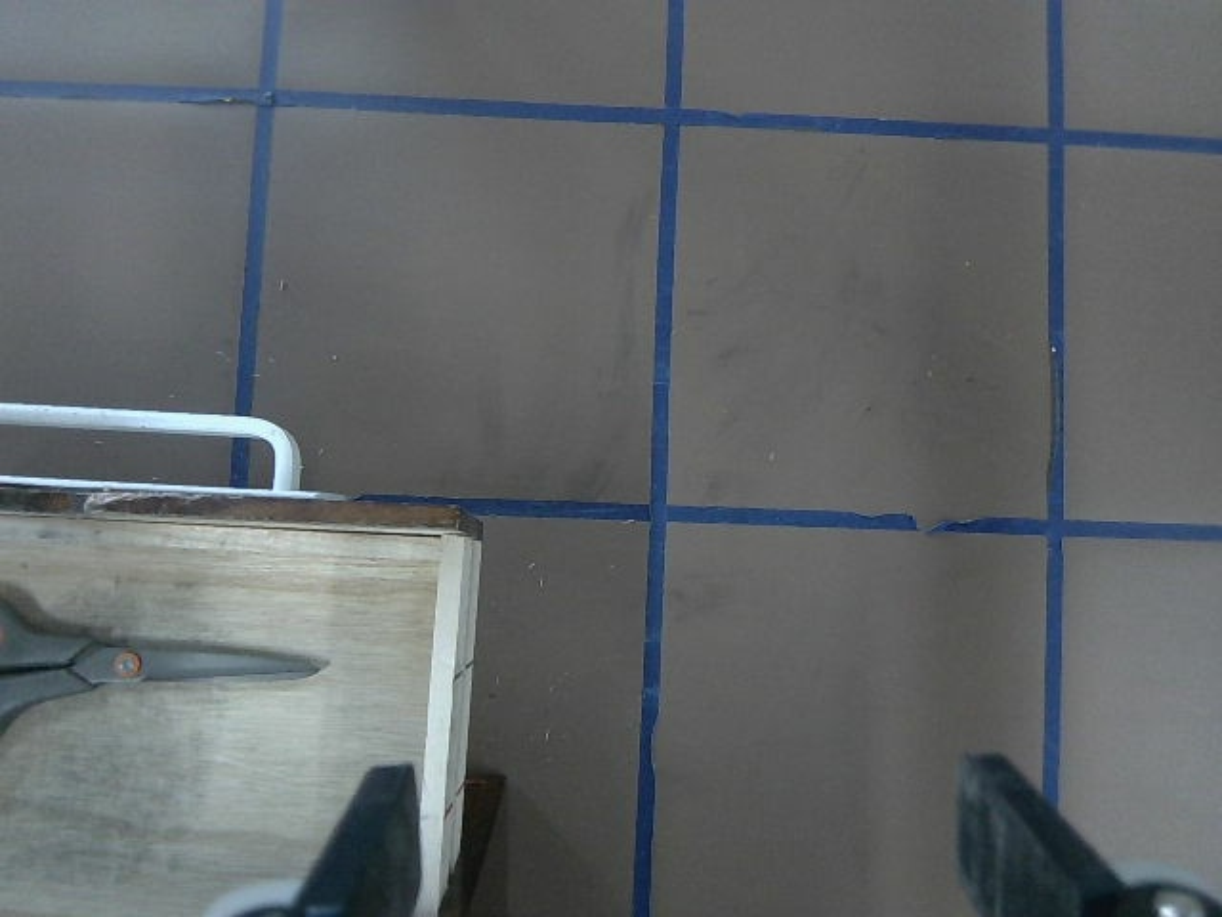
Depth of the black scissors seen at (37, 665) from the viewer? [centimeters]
The camera is 37.6 centimetres from the black scissors seen at (37, 665).
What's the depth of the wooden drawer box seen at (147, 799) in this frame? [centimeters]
About 38.0 centimetres from the camera.
